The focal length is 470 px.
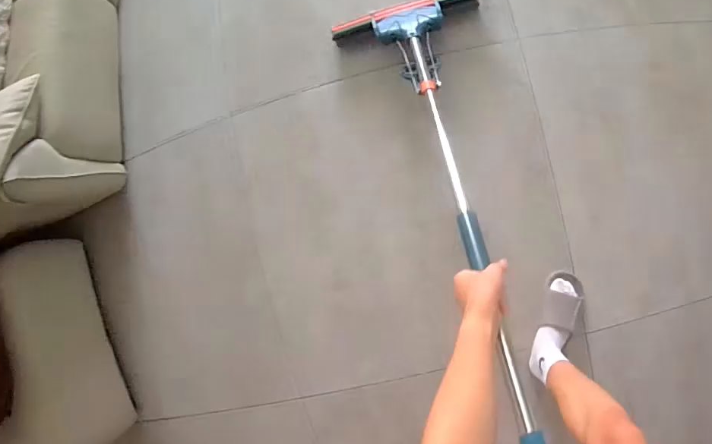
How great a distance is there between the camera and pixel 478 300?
0.563 m

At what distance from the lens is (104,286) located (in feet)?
4.531

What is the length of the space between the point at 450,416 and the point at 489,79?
3.171ft

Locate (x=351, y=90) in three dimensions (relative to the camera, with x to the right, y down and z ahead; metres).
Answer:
(-0.023, -0.341, 1.187)

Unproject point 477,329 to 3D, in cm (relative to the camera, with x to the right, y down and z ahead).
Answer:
(14.2, 12.8, 52.9)

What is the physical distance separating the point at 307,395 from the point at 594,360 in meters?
0.802

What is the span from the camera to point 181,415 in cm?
130.2

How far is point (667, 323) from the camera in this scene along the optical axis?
1.049m

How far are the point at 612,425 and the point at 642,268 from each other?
57.3 cm

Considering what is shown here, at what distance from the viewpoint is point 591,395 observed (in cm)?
75.5

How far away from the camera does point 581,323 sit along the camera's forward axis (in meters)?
1.066

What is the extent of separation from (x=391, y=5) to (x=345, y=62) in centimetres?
19.1

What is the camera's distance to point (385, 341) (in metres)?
1.215

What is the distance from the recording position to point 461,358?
49.3 cm

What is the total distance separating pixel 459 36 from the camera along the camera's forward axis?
1.155 m

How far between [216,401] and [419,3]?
1224mm

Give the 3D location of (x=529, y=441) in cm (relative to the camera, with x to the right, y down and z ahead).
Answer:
(20.1, 26.7, 49.3)
